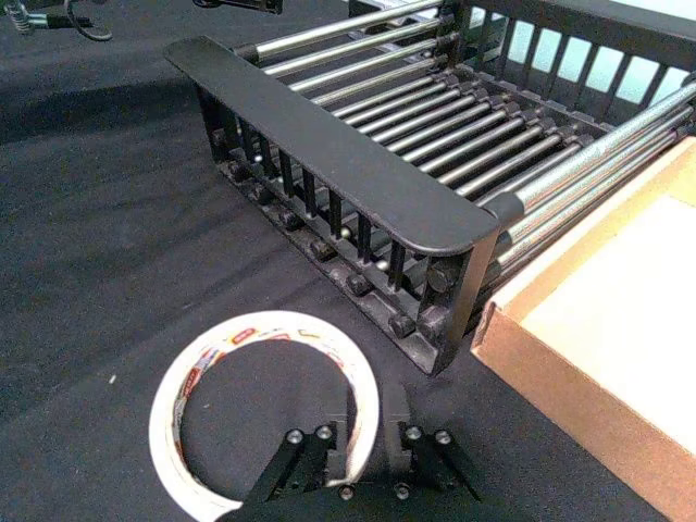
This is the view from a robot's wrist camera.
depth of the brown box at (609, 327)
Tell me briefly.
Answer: 21 cm or so.
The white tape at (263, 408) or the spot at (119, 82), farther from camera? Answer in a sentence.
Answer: The spot at (119, 82) is the farther one.
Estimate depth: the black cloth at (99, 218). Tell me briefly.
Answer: About 27 cm.
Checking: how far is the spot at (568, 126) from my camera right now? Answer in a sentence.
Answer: It's 32 cm away.
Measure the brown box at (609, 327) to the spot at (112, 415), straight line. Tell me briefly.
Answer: ~23 cm
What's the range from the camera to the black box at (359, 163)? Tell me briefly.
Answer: About 16 cm.
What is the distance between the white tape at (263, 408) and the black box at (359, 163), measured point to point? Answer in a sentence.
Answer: The distance is about 11 cm.
